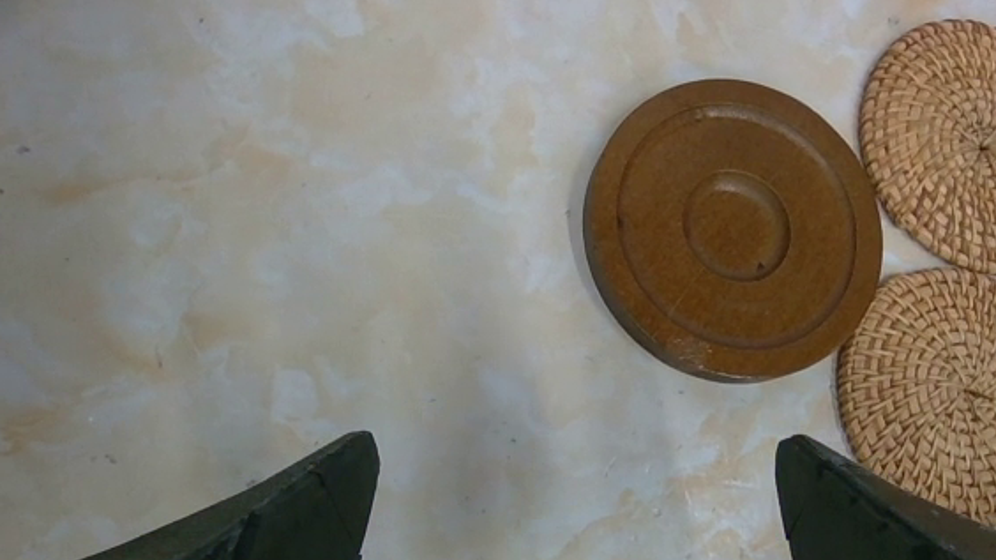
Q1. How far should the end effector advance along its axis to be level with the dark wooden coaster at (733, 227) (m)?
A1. 0.114

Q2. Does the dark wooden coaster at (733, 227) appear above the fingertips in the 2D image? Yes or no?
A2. yes

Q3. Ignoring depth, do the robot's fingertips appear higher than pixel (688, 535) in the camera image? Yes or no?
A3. yes

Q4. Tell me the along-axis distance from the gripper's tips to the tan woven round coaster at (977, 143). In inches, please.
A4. 6.4

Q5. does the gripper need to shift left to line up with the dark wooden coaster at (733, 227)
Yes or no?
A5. no

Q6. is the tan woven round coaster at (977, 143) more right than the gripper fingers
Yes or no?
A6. yes

